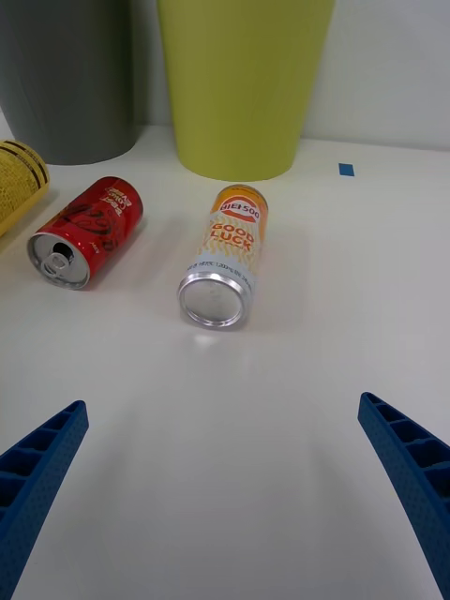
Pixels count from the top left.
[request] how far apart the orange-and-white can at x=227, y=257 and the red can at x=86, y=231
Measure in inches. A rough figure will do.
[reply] 4 in.
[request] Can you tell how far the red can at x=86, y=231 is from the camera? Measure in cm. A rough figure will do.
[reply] 28 cm.
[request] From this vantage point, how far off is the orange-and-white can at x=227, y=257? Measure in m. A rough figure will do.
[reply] 0.25 m.
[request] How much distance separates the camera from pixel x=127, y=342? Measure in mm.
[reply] 262 mm.
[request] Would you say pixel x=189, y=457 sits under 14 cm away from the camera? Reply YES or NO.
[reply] NO.
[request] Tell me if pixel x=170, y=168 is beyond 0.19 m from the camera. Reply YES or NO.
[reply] YES.
